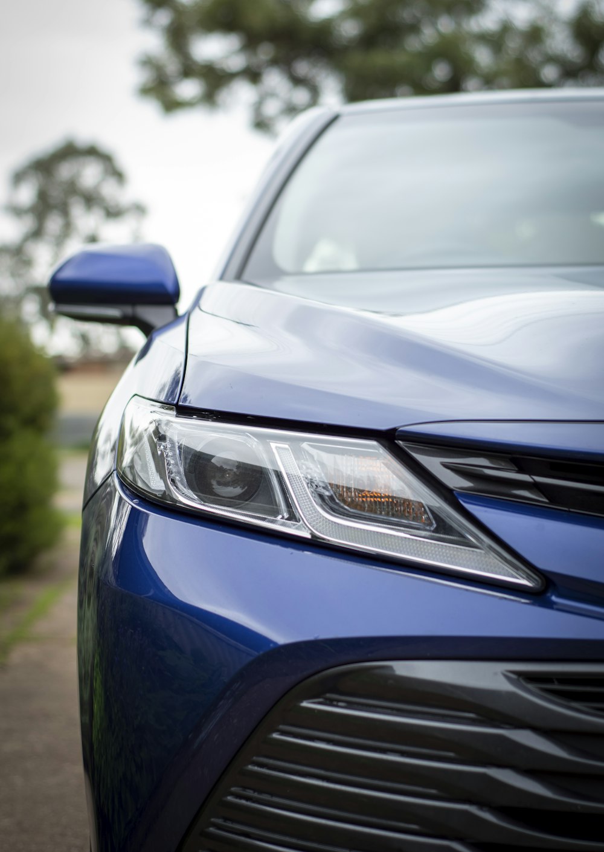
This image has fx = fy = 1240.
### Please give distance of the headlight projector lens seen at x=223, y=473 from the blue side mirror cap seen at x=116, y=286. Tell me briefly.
Close to 0.72 meters.

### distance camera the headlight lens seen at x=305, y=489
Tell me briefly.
Roughly 1.55 meters.

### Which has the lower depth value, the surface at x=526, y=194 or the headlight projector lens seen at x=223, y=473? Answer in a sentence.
That would be the headlight projector lens seen at x=223, y=473.

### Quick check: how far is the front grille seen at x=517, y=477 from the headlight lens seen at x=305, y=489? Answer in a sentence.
The distance is about 0.26 meters.

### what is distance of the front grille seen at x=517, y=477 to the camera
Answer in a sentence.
It's roughly 1.48 meters from the lens.

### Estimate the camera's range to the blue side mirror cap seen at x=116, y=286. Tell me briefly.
Looks like 2.19 meters.

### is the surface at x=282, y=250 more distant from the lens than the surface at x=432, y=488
Yep

